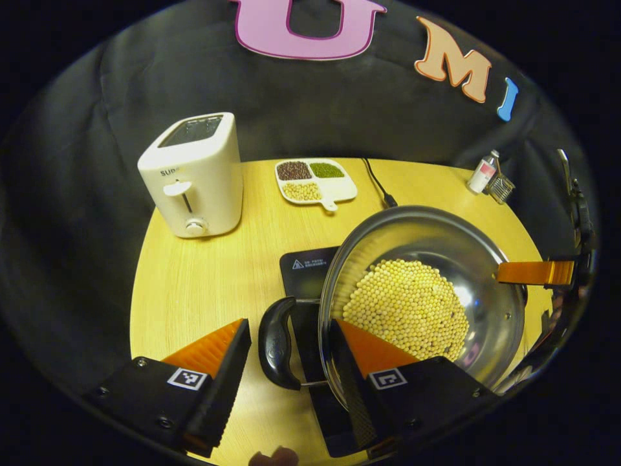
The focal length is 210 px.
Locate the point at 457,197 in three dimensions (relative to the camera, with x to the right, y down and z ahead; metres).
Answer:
(0.438, -0.121, 0.490)

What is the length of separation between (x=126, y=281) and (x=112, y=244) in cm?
12.4

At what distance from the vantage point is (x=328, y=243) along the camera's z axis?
317mm

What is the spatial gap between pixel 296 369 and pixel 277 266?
6.05 inches

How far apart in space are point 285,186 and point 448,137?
1.826 feet

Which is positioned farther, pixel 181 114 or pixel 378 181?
pixel 378 181

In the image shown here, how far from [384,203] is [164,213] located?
393mm

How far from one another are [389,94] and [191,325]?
0.601 m

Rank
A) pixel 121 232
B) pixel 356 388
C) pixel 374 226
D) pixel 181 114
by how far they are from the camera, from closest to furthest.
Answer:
pixel 356 388, pixel 374 226, pixel 181 114, pixel 121 232

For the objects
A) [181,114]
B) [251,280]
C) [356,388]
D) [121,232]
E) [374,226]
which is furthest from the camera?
[121,232]

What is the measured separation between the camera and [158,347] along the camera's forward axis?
0.163 meters

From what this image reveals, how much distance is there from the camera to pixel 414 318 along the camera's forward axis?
7.53 inches

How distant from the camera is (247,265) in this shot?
10.55 inches

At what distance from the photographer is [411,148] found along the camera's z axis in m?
0.509

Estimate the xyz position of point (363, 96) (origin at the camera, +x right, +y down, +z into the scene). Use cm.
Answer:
(12.5, -33.4, 34.5)

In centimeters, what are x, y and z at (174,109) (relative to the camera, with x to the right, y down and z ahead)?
(-25.9, -28.5, 27.5)

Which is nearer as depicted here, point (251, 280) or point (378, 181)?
point (251, 280)

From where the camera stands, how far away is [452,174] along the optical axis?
58.6cm

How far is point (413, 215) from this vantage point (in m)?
0.205

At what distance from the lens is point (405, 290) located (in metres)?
0.212

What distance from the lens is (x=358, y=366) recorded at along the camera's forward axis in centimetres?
8.1

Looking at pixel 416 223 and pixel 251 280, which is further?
pixel 251 280

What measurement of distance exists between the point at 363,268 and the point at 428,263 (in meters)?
0.100
